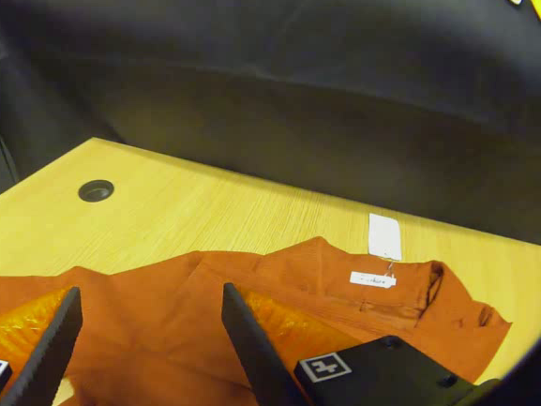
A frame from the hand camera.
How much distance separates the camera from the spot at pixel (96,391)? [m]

0.172

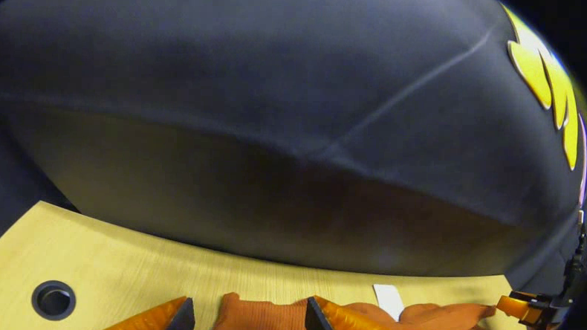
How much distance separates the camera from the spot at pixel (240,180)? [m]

0.170

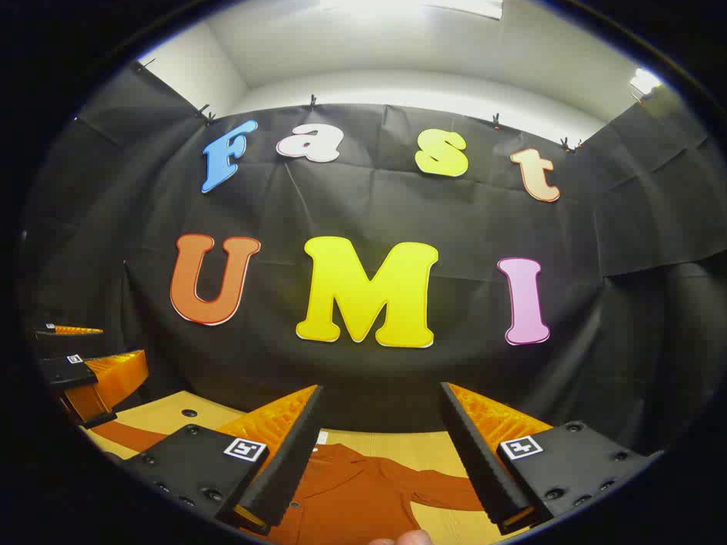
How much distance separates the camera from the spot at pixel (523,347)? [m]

0.598

